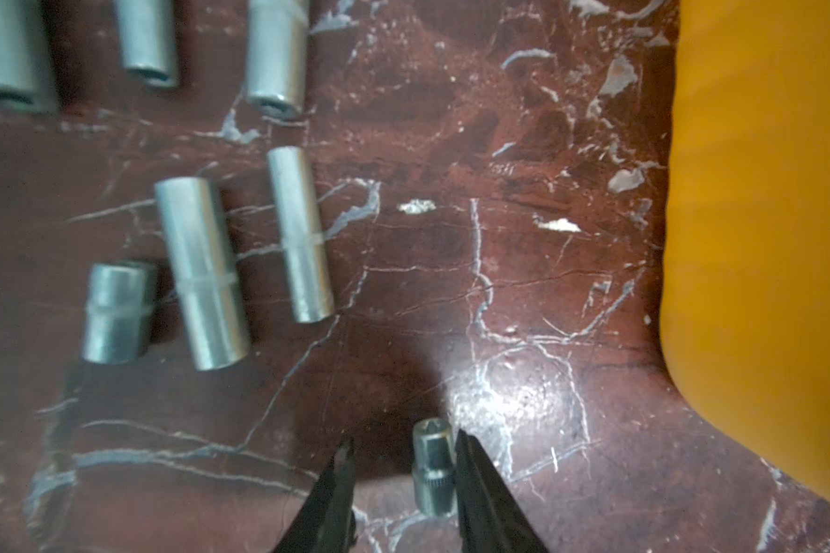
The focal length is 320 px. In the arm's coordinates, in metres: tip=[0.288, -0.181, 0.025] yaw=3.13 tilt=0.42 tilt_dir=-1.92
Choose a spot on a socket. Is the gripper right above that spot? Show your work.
Socket: at (432, 470)
Where the gripper would land: (407, 448)
Offset right in the picture ≈ 0.006 m
Offset up in the picture ≈ -0.004 m
Picture right, in the arm's axes = (cos(yaw), sin(yaw)) = (cos(3.13), sin(3.13)) = (-1.000, 0.012)
Picture up, in the arm's axes = (-sin(yaw), cos(yaw)) = (-0.012, -1.000)
Move = offset right × picture right + offset up × picture up = 0.006 × (-1.000, 0.012) + (-0.004) × (-0.012, -1.000) = (-0.006, 0.004) m
New position = tip + move = (0.288, -0.181) + (-0.006, 0.004) = (0.282, -0.177) m
Distance to move = √((-0.006)² + 0.004²) = 0.007 m
Lined up (within 0.02 m)? 0.007 < 0.02, so yes
